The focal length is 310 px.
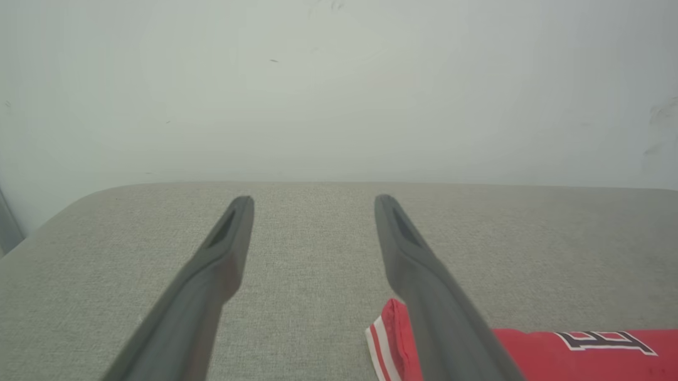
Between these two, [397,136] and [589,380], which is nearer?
[589,380]

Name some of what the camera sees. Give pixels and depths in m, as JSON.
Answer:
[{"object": "garment", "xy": [614, 374], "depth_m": 0.215}]

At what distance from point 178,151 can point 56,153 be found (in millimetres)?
252

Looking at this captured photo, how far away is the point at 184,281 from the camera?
6.9cm

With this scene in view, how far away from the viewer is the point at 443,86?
580 millimetres

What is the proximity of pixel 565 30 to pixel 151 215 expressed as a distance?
0.741 m

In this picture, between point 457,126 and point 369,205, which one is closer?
point 369,205

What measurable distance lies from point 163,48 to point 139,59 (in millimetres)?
49

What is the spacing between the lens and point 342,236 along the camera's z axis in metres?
0.346

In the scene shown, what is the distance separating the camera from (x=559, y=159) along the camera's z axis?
2.249 feet

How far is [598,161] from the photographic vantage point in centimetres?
69.9

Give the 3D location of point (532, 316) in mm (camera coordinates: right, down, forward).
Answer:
(164, 107, 266)

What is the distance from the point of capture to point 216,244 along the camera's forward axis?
0.267ft

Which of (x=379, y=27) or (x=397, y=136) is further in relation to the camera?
(x=397, y=136)

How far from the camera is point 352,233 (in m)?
0.354

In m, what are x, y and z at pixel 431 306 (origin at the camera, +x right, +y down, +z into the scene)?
(0.020, 0.025, 0.068)

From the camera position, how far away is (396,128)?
611 millimetres

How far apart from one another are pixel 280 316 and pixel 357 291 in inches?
2.80
